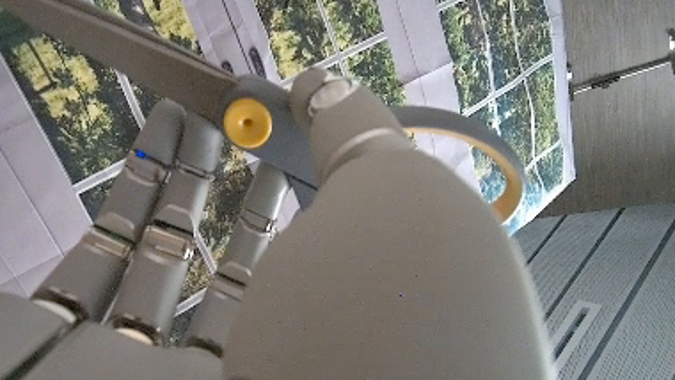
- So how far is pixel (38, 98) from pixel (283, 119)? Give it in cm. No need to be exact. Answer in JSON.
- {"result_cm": 45}
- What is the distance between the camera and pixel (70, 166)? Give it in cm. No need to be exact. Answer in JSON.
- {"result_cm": 44}
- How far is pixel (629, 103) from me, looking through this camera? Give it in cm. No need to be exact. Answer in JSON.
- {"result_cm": 195}
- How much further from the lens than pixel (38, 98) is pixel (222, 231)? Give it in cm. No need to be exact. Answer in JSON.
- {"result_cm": 14}
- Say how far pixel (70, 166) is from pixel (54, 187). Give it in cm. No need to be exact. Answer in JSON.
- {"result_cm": 3}
